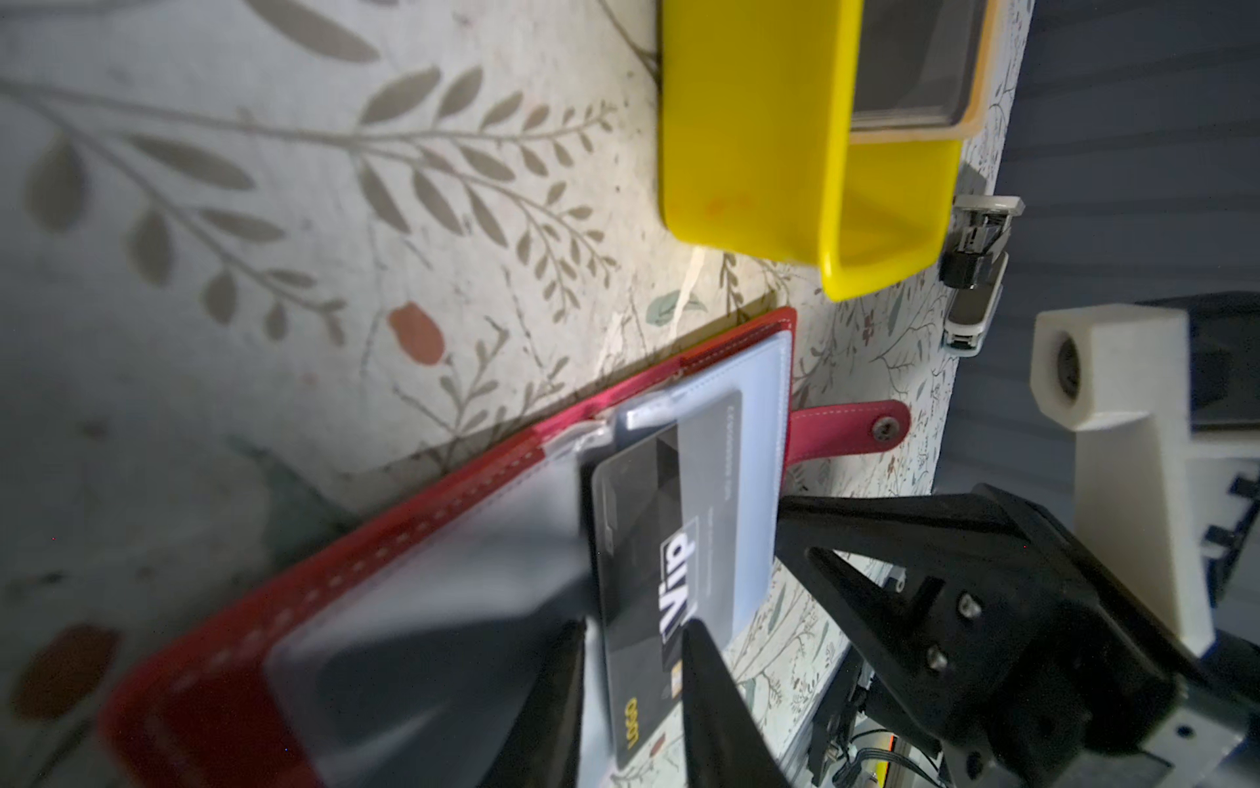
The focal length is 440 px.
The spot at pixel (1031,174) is 1 inch above the table.
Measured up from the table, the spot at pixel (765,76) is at 1 inch.
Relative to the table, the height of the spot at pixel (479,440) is 0 inches.
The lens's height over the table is 3 inches.
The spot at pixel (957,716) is 3 inches above the table.
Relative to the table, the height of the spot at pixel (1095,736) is 4 inches.
